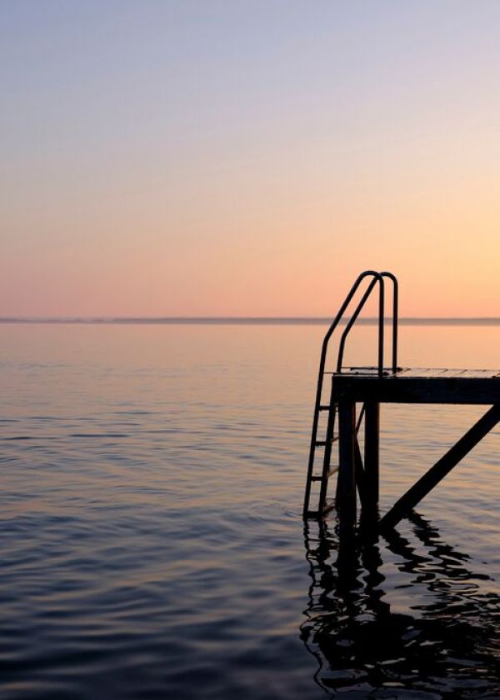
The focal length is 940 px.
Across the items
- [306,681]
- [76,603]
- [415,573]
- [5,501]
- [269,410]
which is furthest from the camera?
[269,410]

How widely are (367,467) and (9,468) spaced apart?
24.3ft

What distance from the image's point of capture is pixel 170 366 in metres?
54.0

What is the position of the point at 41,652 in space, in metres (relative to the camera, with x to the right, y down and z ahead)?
(-1.80, 2.61, 8.08)

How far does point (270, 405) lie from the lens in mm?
31844

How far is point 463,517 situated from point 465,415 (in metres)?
17.0

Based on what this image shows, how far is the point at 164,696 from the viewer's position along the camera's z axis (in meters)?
7.24

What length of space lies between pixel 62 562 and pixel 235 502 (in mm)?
4479

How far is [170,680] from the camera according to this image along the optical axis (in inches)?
297

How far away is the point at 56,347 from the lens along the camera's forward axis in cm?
7906

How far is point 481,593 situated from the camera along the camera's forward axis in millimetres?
10195

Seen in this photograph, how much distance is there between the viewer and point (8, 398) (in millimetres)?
32812

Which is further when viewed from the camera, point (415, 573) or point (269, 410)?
point (269, 410)

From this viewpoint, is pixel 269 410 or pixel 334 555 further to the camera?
pixel 269 410

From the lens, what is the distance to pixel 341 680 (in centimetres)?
763

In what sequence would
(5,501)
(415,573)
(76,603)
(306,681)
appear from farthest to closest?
(5,501)
(415,573)
(76,603)
(306,681)

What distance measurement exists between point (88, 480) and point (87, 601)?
7.54 m

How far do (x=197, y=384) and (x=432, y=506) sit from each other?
1006 inches

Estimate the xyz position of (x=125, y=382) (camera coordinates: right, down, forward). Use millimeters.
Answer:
(-5422, 1433, 40719)

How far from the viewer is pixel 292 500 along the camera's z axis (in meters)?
15.3

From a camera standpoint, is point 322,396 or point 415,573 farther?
point 322,396

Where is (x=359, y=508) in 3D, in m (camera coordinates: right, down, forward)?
(1.81, 2.62, 15.44)

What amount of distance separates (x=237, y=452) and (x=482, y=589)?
11.0m
